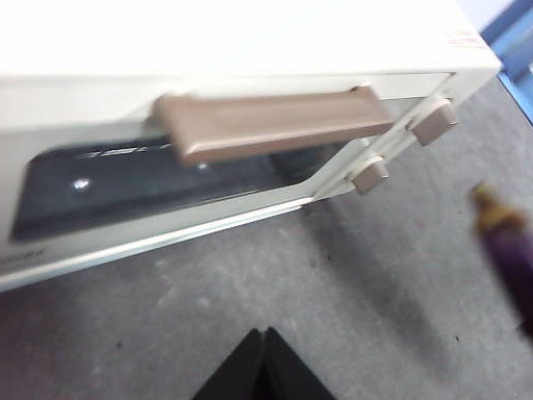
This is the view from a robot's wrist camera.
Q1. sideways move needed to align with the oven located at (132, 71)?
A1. left: 1.8 inches

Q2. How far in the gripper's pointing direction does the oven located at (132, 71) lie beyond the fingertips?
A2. about 2.7 inches

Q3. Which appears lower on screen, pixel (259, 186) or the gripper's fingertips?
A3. the gripper's fingertips

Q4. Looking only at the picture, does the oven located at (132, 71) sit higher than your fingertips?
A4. yes

